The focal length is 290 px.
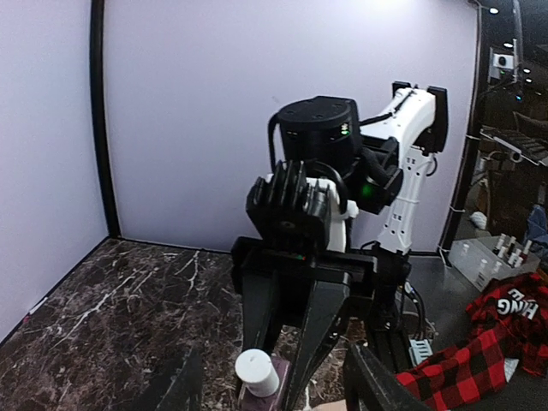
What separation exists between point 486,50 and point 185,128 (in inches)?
31.61

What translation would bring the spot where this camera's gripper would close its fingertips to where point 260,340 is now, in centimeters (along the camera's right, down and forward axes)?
(-0.6, 2.2, 6.3)

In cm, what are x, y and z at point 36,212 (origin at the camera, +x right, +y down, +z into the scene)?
(-54.0, 1.4, 54.1)

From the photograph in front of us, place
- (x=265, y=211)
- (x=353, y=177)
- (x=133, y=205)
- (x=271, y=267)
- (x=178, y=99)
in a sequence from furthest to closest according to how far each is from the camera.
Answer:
(x=133, y=205) > (x=178, y=99) > (x=353, y=177) > (x=271, y=267) > (x=265, y=211)

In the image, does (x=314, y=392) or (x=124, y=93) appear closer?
(x=314, y=392)

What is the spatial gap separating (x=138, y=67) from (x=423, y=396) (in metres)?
0.94

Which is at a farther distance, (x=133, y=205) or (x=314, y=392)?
(x=133, y=205)

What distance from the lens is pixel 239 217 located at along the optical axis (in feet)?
2.63

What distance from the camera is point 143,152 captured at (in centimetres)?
76.6

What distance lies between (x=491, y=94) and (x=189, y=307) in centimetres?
87.6

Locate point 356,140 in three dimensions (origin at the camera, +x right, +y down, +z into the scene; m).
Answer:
(0.074, -0.054, 0.232)

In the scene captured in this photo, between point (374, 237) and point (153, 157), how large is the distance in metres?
0.65

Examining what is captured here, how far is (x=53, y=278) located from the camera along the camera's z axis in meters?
0.59

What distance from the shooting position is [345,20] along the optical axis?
1.862 feet

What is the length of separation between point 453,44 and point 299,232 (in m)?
0.72

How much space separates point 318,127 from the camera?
0.653 ft

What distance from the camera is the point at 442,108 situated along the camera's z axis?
0.39 m

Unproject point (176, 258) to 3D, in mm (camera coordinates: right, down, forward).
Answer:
(-235, 134, 734)

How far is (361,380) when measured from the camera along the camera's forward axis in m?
0.07

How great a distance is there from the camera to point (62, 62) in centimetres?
55.2

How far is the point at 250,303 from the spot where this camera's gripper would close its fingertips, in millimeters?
79

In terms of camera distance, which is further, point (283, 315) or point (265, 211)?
point (283, 315)

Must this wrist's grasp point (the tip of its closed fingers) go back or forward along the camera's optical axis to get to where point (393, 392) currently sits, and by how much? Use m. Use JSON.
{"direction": "back", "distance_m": 0.032}

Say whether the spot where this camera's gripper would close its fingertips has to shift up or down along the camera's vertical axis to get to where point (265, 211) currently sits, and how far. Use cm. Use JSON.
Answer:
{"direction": "up", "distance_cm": 5.2}

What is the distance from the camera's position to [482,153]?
619 mm

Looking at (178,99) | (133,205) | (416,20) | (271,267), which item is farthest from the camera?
(133,205)

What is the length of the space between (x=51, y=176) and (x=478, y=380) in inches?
39.26
